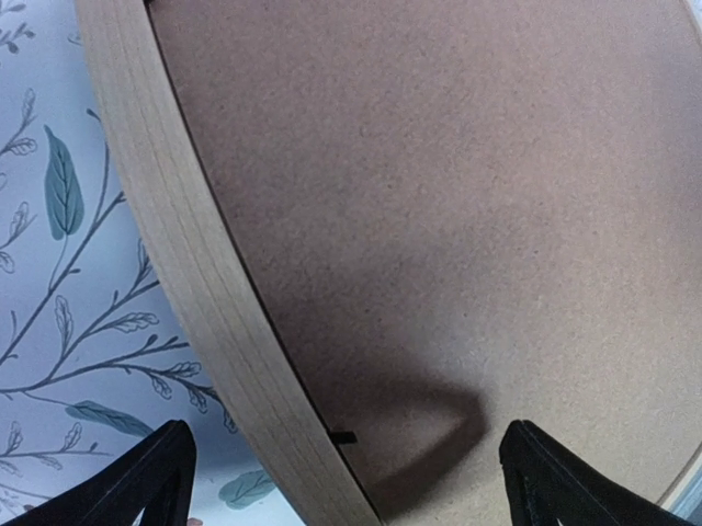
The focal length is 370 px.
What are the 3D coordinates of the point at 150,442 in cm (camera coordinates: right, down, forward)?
(-4.9, 4.6, 7.6)

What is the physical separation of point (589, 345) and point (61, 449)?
0.612ft

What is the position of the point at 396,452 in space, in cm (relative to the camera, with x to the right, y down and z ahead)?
(1.4, 5.5, 9.5)

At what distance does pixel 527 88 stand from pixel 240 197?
3.71 inches

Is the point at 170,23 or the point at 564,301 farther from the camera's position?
the point at 564,301

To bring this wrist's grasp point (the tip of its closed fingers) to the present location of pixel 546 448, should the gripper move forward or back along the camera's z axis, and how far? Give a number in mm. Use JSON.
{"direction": "back", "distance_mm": 21}

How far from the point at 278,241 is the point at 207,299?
21 millimetres

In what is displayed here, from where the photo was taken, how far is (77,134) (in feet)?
0.284

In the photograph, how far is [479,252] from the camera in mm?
100

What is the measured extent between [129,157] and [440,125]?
3.07 inches

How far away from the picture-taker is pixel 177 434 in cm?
8.5

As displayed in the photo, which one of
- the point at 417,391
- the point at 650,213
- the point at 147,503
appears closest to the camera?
the point at 147,503

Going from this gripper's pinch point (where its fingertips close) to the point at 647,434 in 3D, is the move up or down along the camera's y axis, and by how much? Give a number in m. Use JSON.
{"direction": "down", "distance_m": 0.037}

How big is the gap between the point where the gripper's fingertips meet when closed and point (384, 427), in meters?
0.011

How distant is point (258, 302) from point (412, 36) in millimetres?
83

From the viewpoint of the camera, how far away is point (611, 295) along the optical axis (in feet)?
0.379

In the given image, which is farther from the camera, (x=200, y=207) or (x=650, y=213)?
(x=650, y=213)

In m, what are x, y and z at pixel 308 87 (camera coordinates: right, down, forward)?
(-0.010, -0.042, 0.086)

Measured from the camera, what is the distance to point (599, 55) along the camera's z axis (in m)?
0.113

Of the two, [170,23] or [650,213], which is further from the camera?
[650,213]

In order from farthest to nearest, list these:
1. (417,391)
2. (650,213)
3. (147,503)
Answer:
(650,213) > (417,391) > (147,503)

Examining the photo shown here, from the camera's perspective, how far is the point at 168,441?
3.14 inches

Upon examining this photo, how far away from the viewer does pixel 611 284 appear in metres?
0.115

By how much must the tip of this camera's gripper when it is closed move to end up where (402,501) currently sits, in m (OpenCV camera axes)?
(0.016, 0.022, 0.003)

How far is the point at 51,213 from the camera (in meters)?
0.086

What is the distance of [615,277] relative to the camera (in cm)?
11.6
